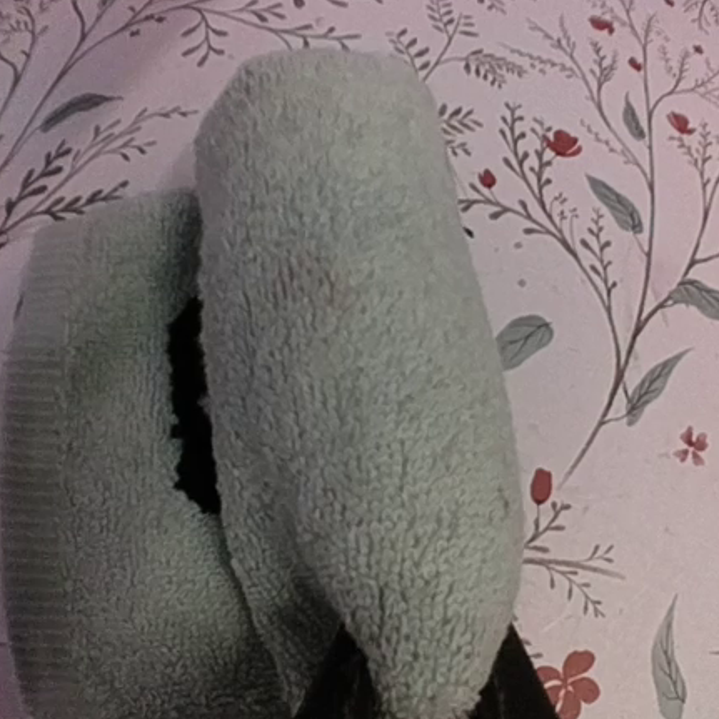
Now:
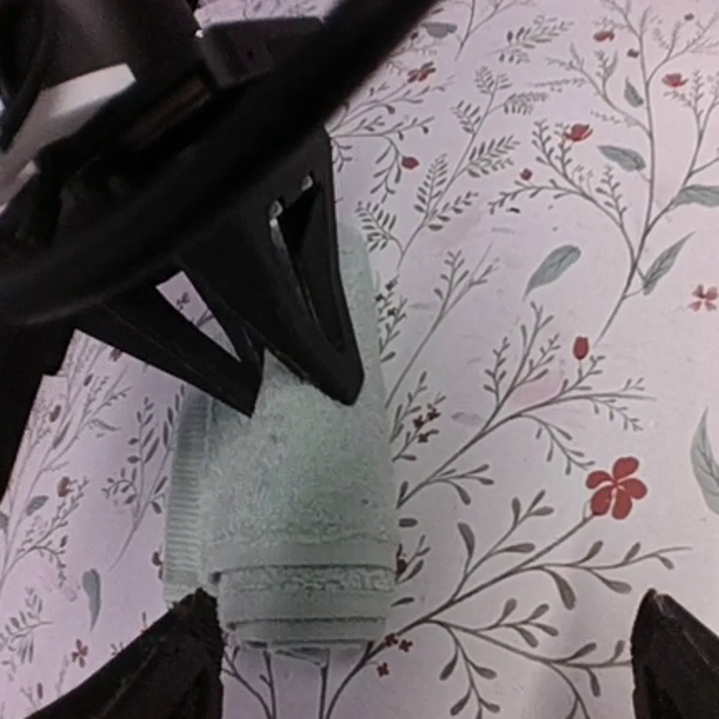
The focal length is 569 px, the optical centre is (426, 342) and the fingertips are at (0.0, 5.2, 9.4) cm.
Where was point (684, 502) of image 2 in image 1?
[638, 708]
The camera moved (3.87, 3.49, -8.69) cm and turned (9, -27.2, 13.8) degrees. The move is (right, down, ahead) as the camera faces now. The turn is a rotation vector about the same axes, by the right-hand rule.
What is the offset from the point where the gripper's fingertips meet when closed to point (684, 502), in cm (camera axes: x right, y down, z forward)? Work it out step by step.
Same point in image 1: (638, 708)
Lens distortion: too large to triangulate
Estimated depth ≈ 14.3 cm
Right of the camera ≈ 7.2 cm
Down from the camera ≈ 4.5 cm
From the fingertips = (right, down, depth) - fingertips = (7.2, 4.5, 14.3) - (0.0, 5.2, 9.4) = (7.2, -0.7, 4.9) cm
Between the fingers? no
